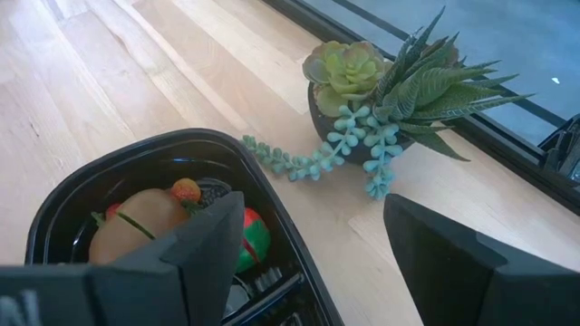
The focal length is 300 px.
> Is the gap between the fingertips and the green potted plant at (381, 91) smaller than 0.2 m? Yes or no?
yes
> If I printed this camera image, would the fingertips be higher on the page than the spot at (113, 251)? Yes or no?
Yes.
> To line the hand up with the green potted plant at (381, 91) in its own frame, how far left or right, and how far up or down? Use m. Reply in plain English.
Move 0.053 m to the right and 0.029 m up.
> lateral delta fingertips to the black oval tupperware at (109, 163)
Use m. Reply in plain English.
Probably 0.144 m to the left.
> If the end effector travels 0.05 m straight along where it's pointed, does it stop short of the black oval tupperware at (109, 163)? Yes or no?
yes
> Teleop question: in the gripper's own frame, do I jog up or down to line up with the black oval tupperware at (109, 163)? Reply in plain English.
Move the gripper down.
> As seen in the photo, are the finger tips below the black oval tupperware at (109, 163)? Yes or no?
Yes.
